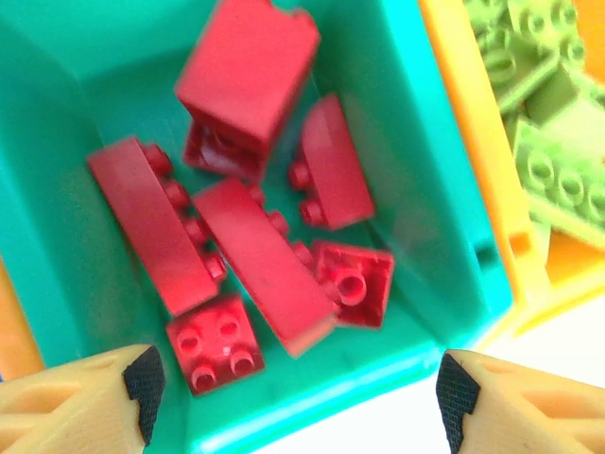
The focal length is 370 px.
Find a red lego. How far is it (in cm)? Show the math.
Position in the image: (147, 202)
Opposite edges: (118, 142), (201, 301)
Size in the image = √((201 - 118)² + (301 - 142)²) = 179 px
True size ≈ 6.5 cm
Distance from the camera = focal length · true size / size in the image = 370 · 6.5 / 179 = 13.4 cm
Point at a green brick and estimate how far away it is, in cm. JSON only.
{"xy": [561, 182], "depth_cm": 15.1}
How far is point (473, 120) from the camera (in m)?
0.10
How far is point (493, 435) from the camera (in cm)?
6.9
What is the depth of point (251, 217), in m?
0.14
